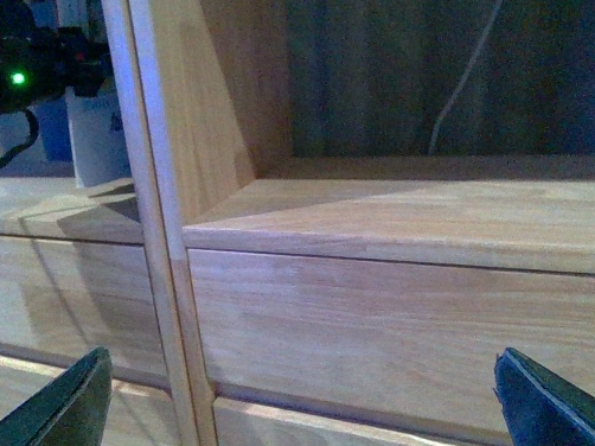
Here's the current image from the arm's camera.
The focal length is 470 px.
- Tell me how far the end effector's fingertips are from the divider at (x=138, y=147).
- ~29.9 centimeters
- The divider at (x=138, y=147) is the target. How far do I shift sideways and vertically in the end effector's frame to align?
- left by 10.4 centimeters, down by 3.7 centimeters
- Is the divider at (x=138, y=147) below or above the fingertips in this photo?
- above
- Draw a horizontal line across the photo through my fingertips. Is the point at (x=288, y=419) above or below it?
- below
